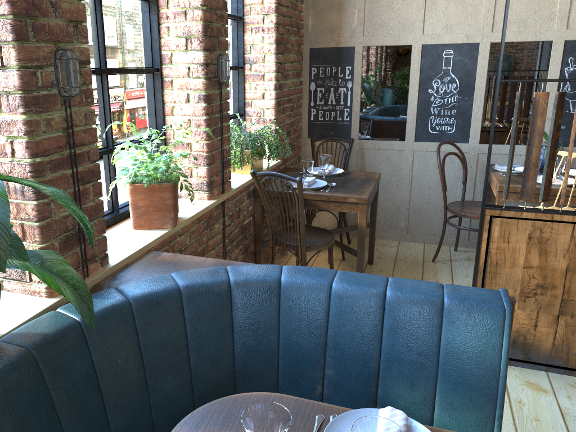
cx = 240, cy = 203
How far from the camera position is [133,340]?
4.98 feet

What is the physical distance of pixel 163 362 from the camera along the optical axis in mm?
1571

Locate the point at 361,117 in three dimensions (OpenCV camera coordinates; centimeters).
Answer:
(102, -72, 420)

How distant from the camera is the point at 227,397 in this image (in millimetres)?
1312

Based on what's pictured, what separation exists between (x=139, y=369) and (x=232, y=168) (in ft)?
6.41

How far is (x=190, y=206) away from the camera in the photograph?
254 centimetres

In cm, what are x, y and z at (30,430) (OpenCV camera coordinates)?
(-51, 55, 121)

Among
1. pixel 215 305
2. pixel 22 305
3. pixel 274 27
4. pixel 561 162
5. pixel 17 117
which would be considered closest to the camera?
pixel 17 117

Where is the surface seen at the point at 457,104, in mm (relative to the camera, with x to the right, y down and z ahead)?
(1712, -778, 3921)

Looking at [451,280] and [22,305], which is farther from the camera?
[451,280]

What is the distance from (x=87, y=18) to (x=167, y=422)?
1580 millimetres

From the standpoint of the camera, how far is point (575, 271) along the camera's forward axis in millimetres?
2331

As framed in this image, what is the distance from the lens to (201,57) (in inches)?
96.3

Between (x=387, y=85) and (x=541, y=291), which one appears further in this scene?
(x=387, y=85)

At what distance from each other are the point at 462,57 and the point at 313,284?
298 centimetres

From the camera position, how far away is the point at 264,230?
3.59m

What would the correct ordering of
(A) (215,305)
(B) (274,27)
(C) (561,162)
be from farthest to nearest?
1. (B) (274,27)
2. (C) (561,162)
3. (A) (215,305)

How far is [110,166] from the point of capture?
2.26m

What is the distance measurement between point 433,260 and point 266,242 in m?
1.43

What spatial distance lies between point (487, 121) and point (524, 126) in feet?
0.86

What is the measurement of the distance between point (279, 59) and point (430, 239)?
79.4 inches

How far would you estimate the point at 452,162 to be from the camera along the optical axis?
13.3 ft

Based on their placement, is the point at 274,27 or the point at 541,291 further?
the point at 274,27
